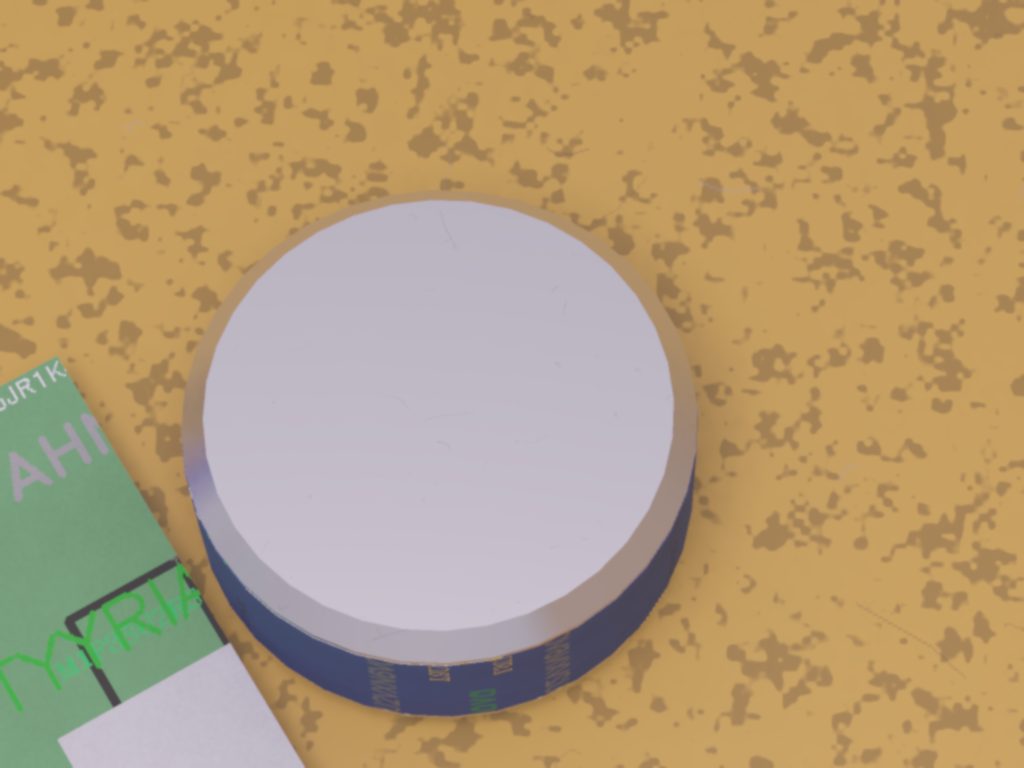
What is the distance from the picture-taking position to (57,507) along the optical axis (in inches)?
23.16

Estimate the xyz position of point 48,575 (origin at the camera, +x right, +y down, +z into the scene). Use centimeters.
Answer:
(-7.8, 3.2, 58.3)

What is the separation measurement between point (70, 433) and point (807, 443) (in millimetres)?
127

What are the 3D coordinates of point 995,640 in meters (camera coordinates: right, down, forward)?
(0.082, 0.043, 0.586)

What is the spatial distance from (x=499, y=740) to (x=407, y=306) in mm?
74

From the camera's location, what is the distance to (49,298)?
61.6cm

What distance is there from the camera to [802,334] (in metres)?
0.610

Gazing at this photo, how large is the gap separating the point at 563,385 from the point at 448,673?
0.168 ft

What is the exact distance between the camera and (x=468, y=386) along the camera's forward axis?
1.865ft

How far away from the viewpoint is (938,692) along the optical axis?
58.2 centimetres

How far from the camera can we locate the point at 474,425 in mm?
566

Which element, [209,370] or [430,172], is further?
[430,172]

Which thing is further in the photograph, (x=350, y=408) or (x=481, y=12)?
(x=481, y=12)

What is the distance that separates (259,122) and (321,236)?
56mm

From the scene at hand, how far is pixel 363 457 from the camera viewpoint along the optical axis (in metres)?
0.564

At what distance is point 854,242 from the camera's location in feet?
2.025

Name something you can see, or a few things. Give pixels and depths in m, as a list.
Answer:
- can (441,452): 0.564 m
